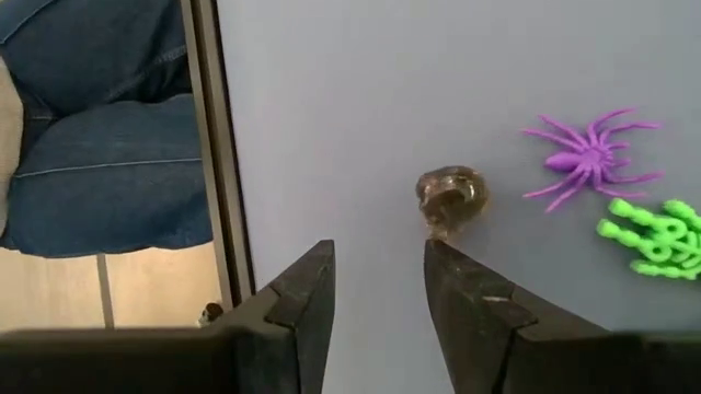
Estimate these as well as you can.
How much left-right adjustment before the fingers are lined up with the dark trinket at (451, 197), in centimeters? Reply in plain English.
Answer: To be in line with the dark trinket at (451, 197), the fingertips should slide 1.9 centimeters to the right.
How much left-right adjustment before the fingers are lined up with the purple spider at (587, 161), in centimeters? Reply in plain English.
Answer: To be in line with the purple spider at (587, 161), the fingertips should slide 5.6 centimeters to the right.
